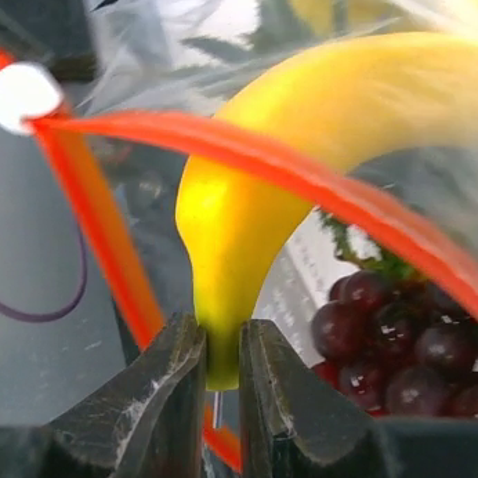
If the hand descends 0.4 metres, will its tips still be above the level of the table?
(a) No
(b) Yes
a
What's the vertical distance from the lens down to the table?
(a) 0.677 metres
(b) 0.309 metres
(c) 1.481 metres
b
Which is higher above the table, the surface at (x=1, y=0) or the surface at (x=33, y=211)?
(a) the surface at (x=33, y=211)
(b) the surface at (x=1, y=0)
b
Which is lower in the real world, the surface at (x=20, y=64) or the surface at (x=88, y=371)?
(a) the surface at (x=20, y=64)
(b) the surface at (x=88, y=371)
b
